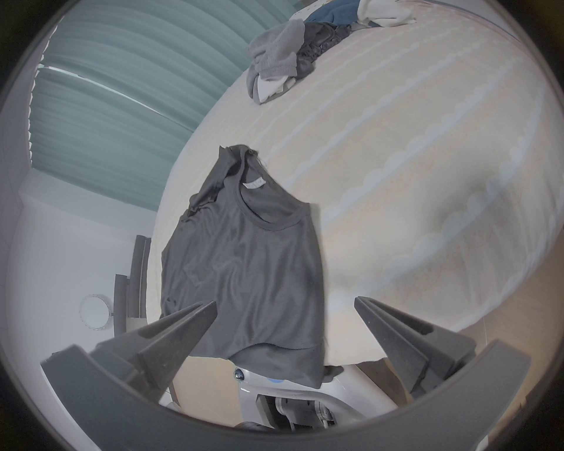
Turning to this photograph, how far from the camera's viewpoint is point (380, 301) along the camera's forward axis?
0.335 feet

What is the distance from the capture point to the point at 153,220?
2.07 metres

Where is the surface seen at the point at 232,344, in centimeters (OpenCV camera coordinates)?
(-7.1, 17.1, 18.0)

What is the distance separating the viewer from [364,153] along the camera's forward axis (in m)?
0.14

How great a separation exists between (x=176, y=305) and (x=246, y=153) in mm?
409

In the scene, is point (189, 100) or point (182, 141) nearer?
point (189, 100)

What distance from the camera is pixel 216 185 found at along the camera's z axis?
0.29 meters

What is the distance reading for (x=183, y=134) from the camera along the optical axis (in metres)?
1.30

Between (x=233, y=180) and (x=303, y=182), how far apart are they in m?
0.15

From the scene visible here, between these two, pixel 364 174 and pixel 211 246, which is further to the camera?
pixel 211 246

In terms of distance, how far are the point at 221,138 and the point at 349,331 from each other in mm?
556

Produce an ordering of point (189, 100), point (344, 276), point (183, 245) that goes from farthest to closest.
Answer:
point (189, 100), point (183, 245), point (344, 276)

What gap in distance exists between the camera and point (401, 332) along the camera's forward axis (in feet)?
0.14

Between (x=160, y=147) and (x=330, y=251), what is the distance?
204.1cm

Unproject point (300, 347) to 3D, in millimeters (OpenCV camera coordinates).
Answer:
(19, 119, 125)

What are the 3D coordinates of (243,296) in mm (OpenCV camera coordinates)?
(-51, 94, 190)

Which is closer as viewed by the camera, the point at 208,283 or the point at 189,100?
the point at 208,283

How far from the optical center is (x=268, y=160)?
237 millimetres

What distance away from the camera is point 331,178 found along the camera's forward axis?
15.8 centimetres

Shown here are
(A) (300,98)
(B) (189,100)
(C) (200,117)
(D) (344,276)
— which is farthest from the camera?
(C) (200,117)

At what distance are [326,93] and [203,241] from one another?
0.36 meters

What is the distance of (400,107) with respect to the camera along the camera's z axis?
0.12m

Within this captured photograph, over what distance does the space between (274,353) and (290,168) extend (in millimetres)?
230
